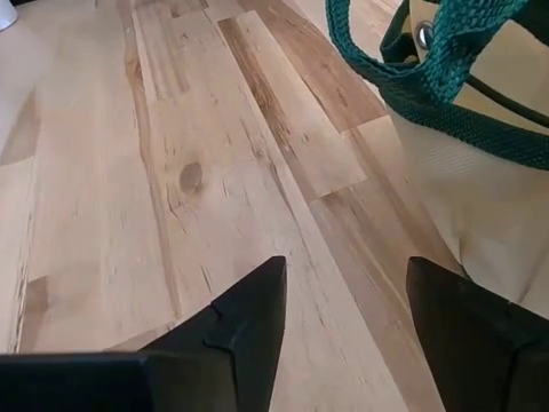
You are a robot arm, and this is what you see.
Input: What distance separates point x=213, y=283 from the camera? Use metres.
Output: 0.216 m
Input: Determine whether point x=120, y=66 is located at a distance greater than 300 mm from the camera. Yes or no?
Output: Yes
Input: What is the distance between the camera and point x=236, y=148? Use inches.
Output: 11.1 in
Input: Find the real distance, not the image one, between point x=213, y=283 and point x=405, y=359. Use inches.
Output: 4.4 in
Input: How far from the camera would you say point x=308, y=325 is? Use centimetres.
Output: 18.8 cm
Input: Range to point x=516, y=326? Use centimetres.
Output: 5.9 cm
